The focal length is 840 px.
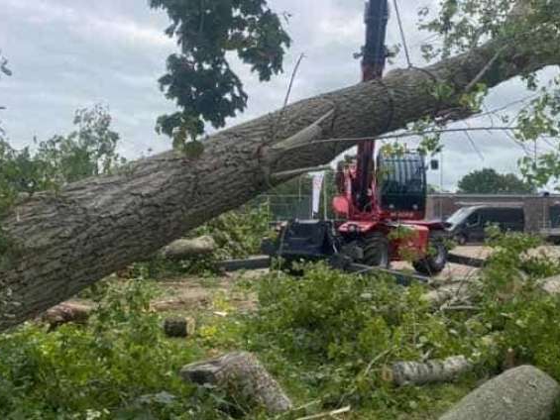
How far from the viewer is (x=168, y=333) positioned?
659cm

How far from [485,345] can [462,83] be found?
1771 millimetres

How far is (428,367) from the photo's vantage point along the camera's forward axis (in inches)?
207

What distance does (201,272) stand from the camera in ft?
40.1

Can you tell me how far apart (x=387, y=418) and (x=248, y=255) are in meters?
9.21

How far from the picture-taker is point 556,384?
4.92 metres

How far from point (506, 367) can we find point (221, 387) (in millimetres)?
2131

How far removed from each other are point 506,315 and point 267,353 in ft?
5.46

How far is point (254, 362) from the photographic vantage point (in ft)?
14.9

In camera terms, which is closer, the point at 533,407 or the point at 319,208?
the point at 533,407

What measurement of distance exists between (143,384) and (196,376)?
0.30 metres

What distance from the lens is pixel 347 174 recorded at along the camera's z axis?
12.0 meters

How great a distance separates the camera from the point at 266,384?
14.7 feet

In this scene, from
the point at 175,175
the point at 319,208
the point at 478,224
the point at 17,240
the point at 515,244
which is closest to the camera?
the point at 17,240

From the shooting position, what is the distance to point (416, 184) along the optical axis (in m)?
12.1

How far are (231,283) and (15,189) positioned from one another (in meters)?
7.86

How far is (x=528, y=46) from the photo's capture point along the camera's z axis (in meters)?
5.62

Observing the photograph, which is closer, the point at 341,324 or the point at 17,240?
the point at 17,240

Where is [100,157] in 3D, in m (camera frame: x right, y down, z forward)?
(-0.80, -0.23, 3.77)

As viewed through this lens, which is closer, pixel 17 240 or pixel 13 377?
pixel 17 240

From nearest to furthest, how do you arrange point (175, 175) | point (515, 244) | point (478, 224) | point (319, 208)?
point (175, 175) < point (515, 244) < point (319, 208) < point (478, 224)

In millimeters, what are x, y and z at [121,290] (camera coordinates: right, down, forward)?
(-1018, 518, 5403)

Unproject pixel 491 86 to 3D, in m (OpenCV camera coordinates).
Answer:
(1.51, -0.88, 6.03)
